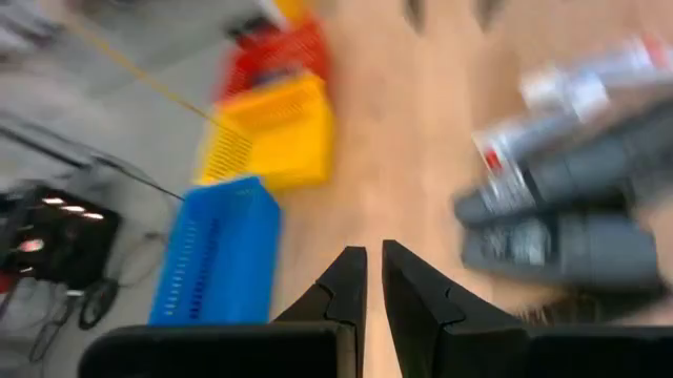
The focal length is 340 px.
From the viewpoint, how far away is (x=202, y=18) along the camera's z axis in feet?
8.543

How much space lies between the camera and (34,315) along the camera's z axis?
206.1cm

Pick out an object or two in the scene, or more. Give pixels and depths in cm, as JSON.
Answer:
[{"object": "dark bottles", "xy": [569, 227], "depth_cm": 23.1}]

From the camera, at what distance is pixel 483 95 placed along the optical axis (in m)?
0.320

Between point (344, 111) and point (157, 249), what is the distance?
5.671 feet

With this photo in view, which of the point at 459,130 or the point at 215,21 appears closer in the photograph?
the point at 459,130

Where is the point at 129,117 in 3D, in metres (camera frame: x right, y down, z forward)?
(-1.659, -0.600, 2.675)

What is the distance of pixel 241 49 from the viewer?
482 mm

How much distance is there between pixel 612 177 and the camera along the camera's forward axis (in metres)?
0.239

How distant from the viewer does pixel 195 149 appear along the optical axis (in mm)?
2008

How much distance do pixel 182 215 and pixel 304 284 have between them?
156 mm

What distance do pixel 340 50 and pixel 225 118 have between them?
0.579 feet

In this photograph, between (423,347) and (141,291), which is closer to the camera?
(423,347)

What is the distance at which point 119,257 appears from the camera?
1927 mm

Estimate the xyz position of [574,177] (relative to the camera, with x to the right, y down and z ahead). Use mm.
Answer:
(173, -11, 248)

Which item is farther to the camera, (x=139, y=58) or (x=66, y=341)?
(x=139, y=58)

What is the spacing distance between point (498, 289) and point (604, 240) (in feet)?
0.239

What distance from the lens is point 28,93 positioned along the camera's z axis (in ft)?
10.019
